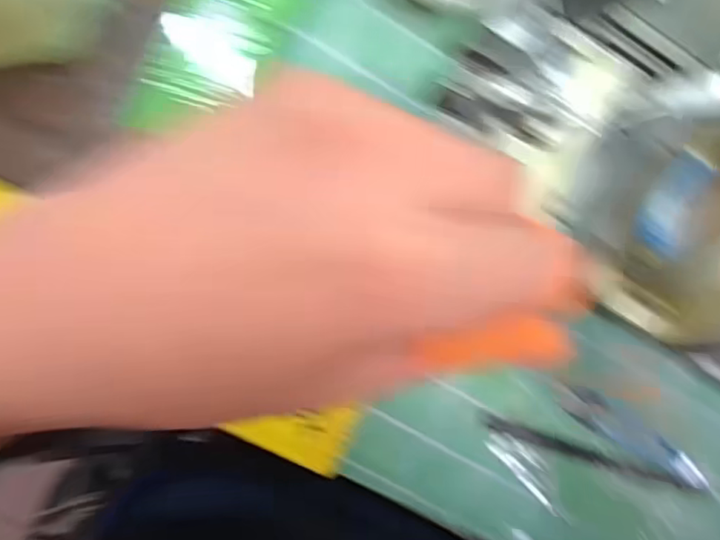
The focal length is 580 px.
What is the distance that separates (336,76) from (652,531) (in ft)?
1.291

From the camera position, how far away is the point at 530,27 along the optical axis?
35.5 cm

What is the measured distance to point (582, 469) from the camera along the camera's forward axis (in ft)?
1.357

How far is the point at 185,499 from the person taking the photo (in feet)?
1.463

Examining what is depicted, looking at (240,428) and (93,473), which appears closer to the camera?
(240,428)

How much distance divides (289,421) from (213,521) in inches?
5.76

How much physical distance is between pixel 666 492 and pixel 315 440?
26.3cm

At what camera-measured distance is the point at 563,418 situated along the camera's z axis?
0.412 m

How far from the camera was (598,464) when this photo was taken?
416 mm

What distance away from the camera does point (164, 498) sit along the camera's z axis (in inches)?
17.45

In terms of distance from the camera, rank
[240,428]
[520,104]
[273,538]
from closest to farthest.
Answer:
[520,104] → [240,428] → [273,538]

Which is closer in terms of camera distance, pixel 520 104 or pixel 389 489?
pixel 520 104

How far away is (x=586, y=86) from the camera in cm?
34.9

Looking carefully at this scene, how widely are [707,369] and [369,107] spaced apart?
0.298m

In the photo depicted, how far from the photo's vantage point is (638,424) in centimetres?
41.6

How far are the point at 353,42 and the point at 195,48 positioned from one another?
0.331 feet

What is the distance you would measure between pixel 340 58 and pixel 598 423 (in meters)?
0.312

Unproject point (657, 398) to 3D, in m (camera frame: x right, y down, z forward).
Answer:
(0.213, 0.092, 0.413)

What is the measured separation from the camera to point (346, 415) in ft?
1.210

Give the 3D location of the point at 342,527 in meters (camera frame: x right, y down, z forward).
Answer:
(-0.013, 0.202, 0.454)

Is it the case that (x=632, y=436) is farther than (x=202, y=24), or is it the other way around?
(x=632, y=436)

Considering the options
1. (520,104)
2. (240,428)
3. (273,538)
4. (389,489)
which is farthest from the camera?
(273,538)

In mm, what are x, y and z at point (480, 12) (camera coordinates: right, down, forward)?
(77, -163, 365)
